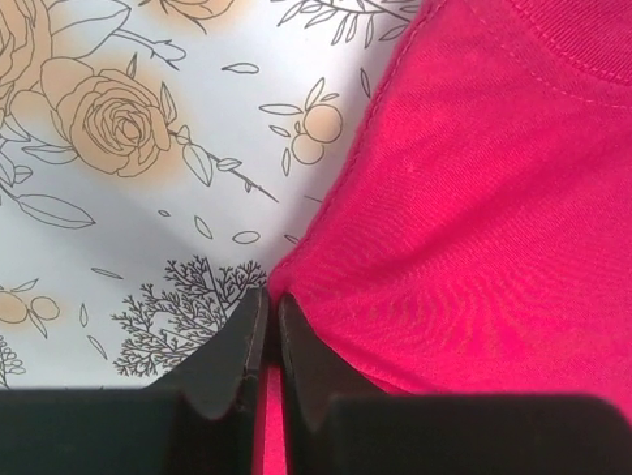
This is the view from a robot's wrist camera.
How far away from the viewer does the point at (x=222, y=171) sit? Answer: 13.3 cm
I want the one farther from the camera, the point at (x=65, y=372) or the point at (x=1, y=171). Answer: the point at (x=65, y=372)
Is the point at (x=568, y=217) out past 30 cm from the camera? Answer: no
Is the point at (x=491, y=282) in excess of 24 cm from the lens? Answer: no
